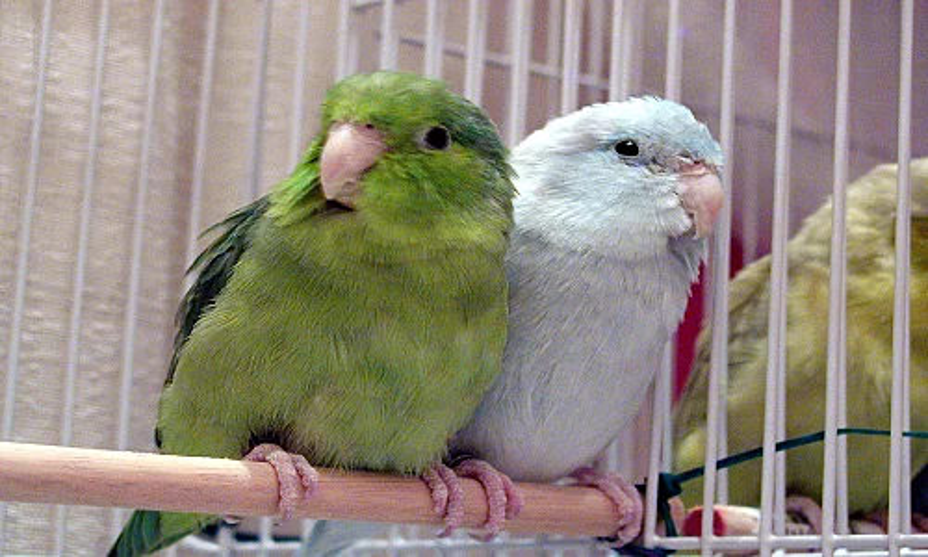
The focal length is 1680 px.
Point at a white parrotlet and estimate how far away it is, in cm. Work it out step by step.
Pixel: (596, 286)
Opposite edges: (541, 479), (648, 97)
Apparent span = √((648 - 541)² + (479 - 97)²) = 397 px
Actual span ≈ 8.3 cm
Depth = focal length × actual span / apparent span = 1680 × 8.3 / 397 = 35.1 cm
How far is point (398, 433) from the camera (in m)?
0.332
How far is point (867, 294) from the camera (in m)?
0.435
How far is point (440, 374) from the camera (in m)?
0.332
